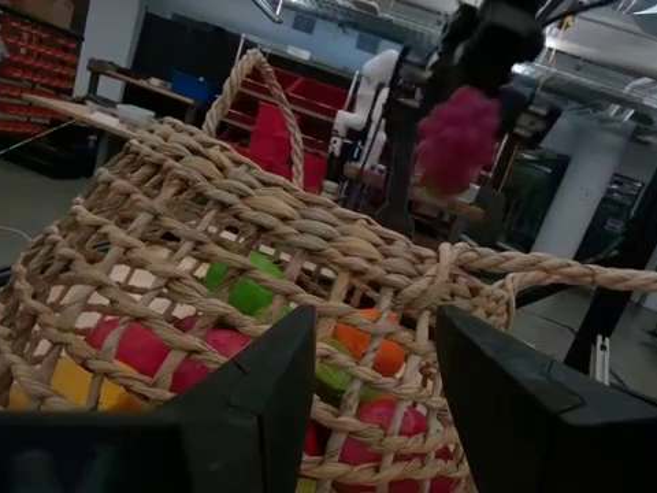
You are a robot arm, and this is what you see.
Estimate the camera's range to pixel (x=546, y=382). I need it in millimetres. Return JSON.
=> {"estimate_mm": 66}
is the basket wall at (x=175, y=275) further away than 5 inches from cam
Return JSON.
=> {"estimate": true}
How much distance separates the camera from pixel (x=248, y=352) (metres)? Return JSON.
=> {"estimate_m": 0.077}
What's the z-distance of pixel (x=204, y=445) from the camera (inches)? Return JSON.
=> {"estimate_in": 1.5}
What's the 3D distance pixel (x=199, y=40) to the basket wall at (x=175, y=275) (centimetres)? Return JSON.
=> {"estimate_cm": 470.6}
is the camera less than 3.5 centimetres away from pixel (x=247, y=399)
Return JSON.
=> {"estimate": false}
